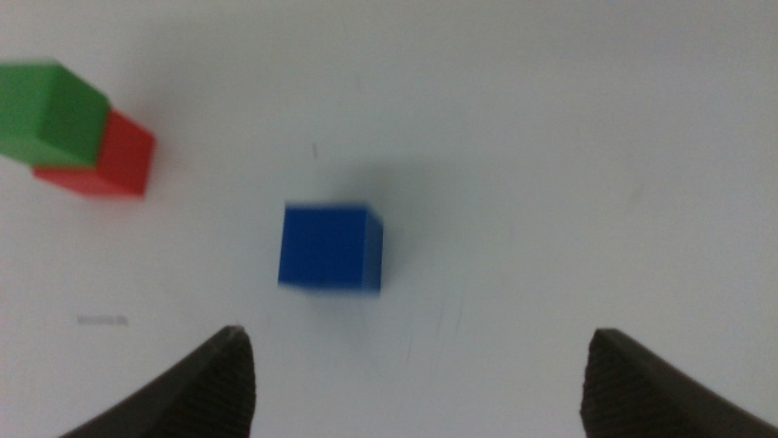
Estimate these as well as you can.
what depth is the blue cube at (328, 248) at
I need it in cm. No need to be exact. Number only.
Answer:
31
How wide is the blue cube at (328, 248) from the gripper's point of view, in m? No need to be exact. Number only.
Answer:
0.06
